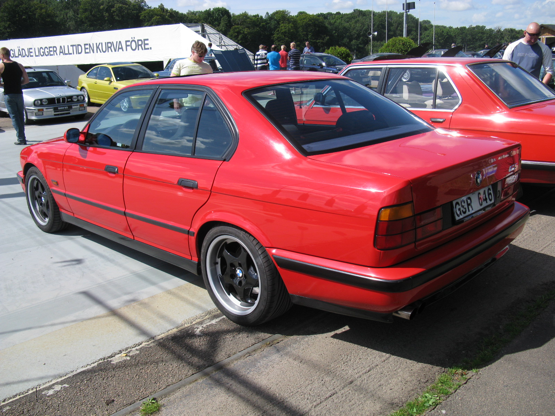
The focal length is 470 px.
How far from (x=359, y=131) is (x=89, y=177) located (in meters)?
2.37

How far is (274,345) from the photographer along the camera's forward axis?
2.87m

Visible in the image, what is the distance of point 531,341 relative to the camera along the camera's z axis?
2.71m

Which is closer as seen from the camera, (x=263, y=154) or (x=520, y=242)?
(x=263, y=154)

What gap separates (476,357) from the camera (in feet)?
8.50

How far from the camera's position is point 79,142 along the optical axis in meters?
4.14

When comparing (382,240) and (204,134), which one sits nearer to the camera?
(382,240)

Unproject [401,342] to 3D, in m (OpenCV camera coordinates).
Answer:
(0.75, 0.81, 2.82)

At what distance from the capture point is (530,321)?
2.91 metres

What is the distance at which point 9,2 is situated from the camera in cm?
7944

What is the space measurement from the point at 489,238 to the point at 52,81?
14.4m

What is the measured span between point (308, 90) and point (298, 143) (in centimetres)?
81

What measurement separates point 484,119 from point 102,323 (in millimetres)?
4170

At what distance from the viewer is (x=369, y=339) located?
9.45 ft

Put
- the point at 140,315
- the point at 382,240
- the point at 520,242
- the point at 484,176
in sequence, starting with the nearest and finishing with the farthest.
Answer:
the point at 382,240 → the point at 484,176 → the point at 140,315 → the point at 520,242

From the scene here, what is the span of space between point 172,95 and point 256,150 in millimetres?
1081

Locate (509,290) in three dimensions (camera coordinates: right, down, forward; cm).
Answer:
(165, 59, 334)

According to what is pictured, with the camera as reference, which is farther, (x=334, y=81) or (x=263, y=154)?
(x=334, y=81)

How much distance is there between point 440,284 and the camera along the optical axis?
2.52 meters

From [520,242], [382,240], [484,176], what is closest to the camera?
[382,240]

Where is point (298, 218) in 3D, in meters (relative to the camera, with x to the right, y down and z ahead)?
(0.11, 0.06, 2.54)

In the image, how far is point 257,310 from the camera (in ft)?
9.57

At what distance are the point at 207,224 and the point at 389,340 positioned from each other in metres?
1.37
